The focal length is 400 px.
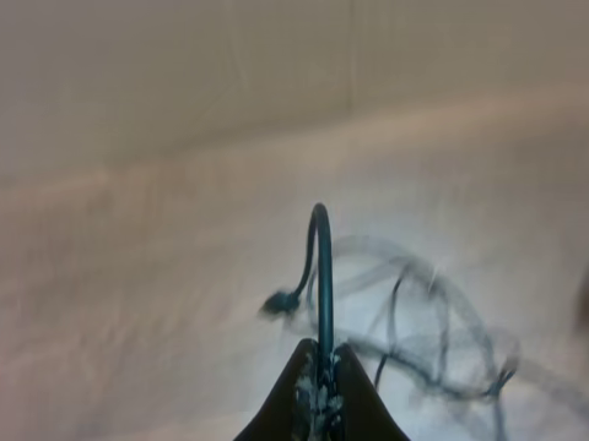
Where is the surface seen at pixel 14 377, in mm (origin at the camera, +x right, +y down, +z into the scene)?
(-330, 187, 501)

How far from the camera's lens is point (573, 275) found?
1.492ft

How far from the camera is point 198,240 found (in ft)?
1.776

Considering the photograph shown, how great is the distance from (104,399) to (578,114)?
2.393 feet

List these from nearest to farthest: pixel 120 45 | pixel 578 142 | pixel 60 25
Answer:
1. pixel 60 25
2. pixel 120 45
3. pixel 578 142

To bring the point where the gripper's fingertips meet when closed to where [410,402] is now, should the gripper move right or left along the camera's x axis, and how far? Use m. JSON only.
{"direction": "right", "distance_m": 0.120}

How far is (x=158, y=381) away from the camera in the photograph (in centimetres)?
47.6

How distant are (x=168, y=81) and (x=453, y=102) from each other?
1.303 ft

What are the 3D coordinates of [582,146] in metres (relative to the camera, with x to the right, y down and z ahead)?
(0.404, -0.104, 0.521)

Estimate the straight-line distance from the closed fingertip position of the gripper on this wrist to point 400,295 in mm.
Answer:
403

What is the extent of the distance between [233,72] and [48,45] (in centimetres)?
19.2

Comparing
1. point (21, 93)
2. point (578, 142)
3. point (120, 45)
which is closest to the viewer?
point (120, 45)

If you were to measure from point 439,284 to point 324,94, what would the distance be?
0.976ft

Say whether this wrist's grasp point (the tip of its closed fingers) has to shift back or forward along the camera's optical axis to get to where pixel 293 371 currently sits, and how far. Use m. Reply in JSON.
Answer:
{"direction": "back", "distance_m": 0.019}

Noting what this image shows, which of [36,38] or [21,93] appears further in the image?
[21,93]

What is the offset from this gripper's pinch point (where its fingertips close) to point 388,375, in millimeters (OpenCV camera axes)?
(99, 142, 347)

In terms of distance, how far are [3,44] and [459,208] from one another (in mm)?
545

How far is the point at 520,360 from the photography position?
0.427m

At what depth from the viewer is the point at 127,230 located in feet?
1.843

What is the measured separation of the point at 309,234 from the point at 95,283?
283 millimetres

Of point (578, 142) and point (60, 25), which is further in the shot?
point (578, 142)

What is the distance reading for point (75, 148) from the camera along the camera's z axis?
0.579 meters

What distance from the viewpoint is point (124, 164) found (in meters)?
0.606

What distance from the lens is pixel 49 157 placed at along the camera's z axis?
587 mm

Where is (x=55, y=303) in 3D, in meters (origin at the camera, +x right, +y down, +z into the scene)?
(-0.301, 0.105, 0.532)

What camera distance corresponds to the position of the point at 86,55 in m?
0.456

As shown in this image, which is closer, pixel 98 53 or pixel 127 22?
pixel 127 22
